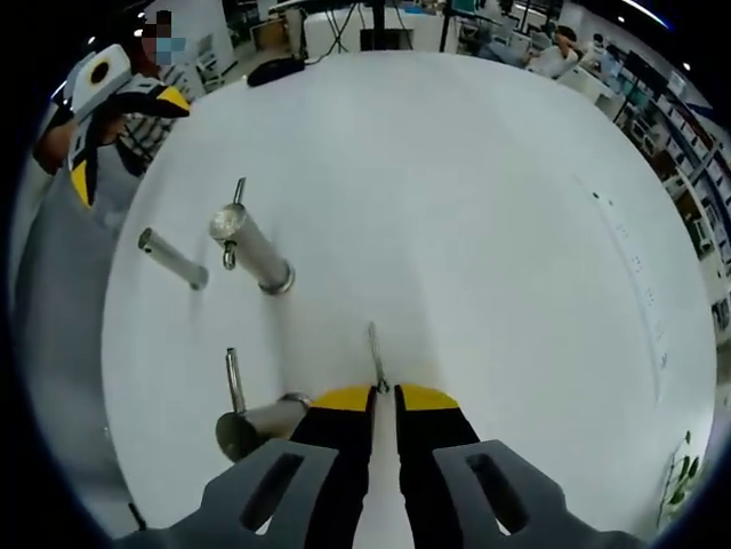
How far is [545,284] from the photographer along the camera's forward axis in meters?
0.148

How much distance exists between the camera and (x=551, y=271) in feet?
0.497

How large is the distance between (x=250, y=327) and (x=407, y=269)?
0.348 feet

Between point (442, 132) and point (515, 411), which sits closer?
point (515, 411)

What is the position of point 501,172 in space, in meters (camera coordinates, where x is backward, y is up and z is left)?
(-0.191, 0.100, -0.117)

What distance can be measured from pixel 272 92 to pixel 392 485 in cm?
47.6

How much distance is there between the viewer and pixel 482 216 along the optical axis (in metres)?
0.168

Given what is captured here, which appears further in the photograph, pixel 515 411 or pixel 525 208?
pixel 525 208

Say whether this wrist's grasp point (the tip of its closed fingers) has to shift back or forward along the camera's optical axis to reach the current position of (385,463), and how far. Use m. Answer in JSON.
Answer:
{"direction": "back", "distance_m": 0.020}

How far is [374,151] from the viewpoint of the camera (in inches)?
7.69

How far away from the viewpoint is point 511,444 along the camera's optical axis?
0.349 ft

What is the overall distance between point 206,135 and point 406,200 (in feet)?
0.995

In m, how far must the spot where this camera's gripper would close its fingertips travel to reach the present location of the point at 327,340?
0.043

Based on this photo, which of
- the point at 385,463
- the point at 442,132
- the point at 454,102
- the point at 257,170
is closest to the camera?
the point at 385,463

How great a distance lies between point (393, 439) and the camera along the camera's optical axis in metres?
0.112

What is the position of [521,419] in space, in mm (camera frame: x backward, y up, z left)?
(-113, -88, -90)

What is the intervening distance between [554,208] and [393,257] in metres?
0.166

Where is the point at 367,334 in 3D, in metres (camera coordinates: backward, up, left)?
(-0.135, -0.032, 0.006)

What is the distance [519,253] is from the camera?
0.157m

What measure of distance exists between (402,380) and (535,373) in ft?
0.289

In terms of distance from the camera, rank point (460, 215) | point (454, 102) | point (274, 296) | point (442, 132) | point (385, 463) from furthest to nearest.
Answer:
point (454, 102) > point (442, 132) > point (460, 215) > point (274, 296) > point (385, 463)

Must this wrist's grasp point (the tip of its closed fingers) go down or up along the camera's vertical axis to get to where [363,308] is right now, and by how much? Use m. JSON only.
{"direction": "up", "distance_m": 0.044}

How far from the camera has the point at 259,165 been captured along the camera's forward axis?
192mm

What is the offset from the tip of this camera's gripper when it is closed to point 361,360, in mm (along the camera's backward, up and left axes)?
(-4, 16, 13)

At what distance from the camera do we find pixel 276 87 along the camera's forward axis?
276 millimetres

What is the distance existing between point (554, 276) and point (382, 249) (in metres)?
0.134

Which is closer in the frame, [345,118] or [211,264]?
[211,264]
